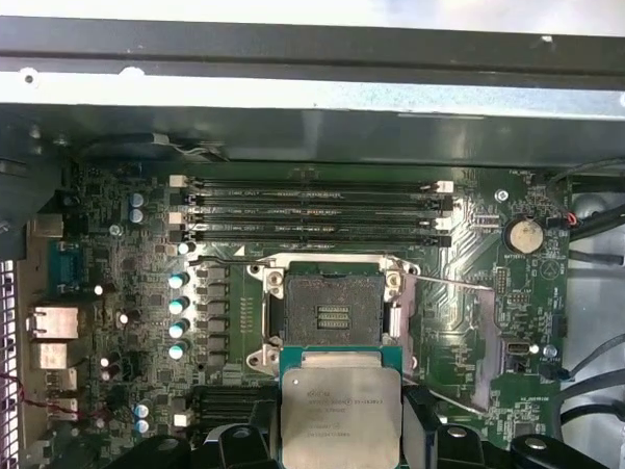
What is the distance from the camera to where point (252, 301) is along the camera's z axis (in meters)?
0.25

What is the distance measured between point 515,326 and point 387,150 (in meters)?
0.14

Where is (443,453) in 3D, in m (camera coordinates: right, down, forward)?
(0.032, 0.054, 0.099)

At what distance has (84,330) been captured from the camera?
22.7 cm

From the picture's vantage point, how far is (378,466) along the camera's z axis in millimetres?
147

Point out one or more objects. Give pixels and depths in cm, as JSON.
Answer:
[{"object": "open socket", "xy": [333, 310], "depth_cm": 24.5}, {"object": "cpu", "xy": [342, 416], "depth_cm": 14.6}]

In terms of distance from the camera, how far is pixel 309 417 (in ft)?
0.48

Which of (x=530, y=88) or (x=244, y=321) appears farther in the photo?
(x=244, y=321)

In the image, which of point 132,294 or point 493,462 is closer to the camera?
point 493,462

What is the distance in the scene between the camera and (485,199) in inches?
9.74

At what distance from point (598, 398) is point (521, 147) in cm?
19.1

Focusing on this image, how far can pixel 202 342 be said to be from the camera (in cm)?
24.7

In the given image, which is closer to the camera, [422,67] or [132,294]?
[422,67]

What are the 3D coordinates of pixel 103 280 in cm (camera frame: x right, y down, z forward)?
(-12.5, 2.7, 24.5)

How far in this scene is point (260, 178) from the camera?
0.801 feet

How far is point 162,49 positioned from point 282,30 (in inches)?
1.07

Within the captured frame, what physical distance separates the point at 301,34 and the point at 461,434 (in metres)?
0.11

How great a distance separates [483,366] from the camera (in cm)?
25.1
